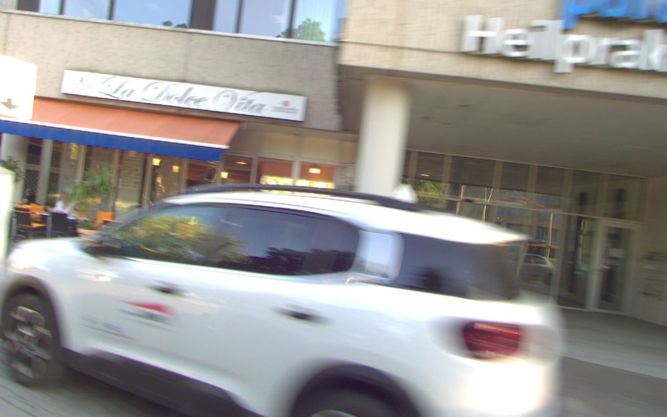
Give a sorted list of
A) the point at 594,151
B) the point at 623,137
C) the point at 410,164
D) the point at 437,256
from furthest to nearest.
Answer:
the point at 410,164 > the point at 594,151 > the point at 623,137 > the point at 437,256

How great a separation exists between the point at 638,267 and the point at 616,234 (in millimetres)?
1231

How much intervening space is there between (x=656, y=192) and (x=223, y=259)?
1296 cm

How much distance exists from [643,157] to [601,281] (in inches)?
187

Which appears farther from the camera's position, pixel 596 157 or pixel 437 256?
pixel 596 157

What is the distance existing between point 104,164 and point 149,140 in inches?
129

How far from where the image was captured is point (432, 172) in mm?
16631

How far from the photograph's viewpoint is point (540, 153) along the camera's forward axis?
11307 mm

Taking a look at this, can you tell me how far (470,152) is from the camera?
12.1 metres

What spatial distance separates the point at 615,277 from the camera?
13499 millimetres

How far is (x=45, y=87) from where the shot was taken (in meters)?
11.9

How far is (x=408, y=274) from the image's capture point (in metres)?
2.53

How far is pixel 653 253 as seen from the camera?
12.4m

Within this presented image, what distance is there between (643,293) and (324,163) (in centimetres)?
852

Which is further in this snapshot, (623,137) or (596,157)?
(596,157)

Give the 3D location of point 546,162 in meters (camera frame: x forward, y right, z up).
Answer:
(12.43, 5.22, 1.07)

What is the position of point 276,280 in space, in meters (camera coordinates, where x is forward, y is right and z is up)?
(2.69, -0.32, -0.39)

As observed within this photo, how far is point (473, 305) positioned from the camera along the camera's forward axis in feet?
7.77

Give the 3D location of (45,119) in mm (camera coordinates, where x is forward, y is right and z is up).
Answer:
(11295, -6856, 2041)

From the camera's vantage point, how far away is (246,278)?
2.81 m

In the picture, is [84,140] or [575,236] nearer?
[84,140]

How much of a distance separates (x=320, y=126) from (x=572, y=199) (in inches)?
353

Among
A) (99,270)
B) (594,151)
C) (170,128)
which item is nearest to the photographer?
(99,270)
